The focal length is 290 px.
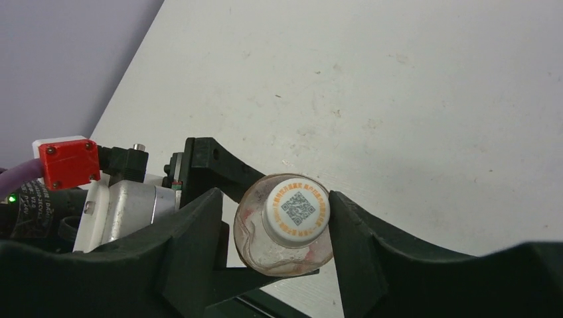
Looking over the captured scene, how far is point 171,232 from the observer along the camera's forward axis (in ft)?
0.285

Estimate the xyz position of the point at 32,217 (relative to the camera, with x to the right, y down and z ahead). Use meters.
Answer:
(-0.135, 0.032, 0.156)

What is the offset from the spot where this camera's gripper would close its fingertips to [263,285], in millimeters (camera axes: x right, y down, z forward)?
(-9, 72, 55)

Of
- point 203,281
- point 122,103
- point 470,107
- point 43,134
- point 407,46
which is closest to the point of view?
point 203,281

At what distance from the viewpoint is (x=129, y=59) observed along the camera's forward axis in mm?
715

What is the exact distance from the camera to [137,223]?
11.5cm

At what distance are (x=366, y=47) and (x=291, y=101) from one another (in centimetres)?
18.2

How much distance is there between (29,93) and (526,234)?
0.896 m

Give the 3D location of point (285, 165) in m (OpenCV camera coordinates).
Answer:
(0.012, 0.014, 0.547)

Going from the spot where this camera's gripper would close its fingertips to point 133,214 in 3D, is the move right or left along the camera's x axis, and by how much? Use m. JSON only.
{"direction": "left", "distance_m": 0.055}

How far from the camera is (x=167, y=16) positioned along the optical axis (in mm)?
705

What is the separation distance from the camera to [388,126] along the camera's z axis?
1.708 ft

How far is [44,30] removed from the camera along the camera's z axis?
0.534 metres

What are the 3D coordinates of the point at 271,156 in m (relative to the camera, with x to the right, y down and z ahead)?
(-0.016, -0.004, 0.558)

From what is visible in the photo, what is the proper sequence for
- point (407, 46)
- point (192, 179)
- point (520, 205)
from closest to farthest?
1. point (192, 179)
2. point (520, 205)
3. point (407, 46)

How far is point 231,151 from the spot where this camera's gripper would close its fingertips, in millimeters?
441

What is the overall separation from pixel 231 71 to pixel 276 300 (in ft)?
1.520

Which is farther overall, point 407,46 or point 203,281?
point 407,46

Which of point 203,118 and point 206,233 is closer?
point 206,233

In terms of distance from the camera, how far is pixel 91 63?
632 mm

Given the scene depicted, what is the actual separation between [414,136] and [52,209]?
50.8 cm

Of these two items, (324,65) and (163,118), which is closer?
(324,65)

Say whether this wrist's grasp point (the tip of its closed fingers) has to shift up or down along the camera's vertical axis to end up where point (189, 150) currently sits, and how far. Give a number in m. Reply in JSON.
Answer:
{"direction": "up", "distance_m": 0.024}

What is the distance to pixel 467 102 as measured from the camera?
1.637 ft

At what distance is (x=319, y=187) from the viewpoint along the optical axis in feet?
0.436

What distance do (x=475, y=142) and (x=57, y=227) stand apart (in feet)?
1.844

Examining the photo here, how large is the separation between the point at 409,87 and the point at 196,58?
1.500 ft
